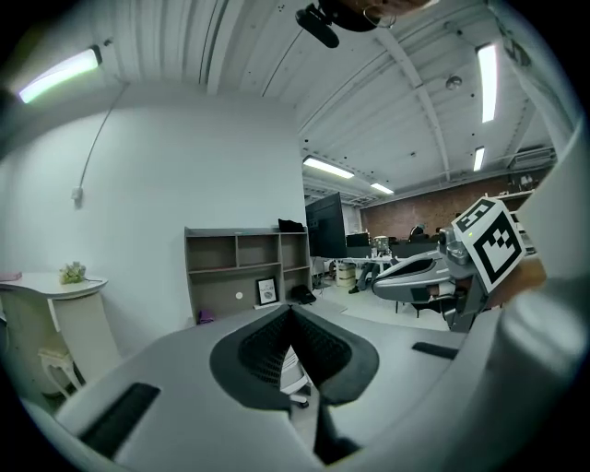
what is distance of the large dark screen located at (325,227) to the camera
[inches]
62.7
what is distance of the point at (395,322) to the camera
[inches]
58.7
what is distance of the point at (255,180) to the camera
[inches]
41.9
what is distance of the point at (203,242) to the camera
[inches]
32.4
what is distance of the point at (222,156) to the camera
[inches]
36.4
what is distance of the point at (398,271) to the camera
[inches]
6.8
